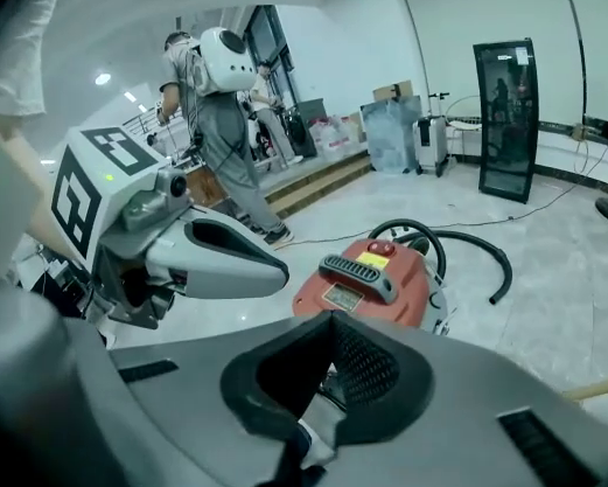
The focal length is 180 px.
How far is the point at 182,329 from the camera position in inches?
40.30

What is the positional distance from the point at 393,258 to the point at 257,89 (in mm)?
2805

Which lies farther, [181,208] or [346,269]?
[346,269]

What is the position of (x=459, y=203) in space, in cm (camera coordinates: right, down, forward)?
(109.8, -26.6, 93.7)

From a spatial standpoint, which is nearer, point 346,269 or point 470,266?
point 346,269

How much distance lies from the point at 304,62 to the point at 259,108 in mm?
1730

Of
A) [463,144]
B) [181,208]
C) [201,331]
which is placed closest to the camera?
[181,208]

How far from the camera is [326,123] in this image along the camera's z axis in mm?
2236

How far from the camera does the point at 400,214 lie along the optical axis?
44.45 inches

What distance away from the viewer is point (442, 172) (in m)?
1.35

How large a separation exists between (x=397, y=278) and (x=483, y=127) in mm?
1356

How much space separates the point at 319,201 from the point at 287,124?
1808 mm

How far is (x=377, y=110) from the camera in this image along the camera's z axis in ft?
4.78

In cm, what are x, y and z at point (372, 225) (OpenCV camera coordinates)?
(47.7, -11.8, 115.1)

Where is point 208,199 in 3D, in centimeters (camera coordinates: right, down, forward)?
(-90.6, -39.6, 155.2)

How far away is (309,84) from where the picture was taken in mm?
2668

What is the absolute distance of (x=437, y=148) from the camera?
1.18 metres

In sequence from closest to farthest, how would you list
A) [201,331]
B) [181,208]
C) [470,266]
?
[181,208] < [470,266] < [201,331]

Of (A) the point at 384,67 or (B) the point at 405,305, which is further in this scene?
(A) the point at 384,67

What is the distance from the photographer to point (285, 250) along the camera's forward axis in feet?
4.31

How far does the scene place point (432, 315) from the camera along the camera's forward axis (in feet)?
0.85

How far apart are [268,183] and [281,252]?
1255 millimetres

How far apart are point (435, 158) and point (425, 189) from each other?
0.38 metres
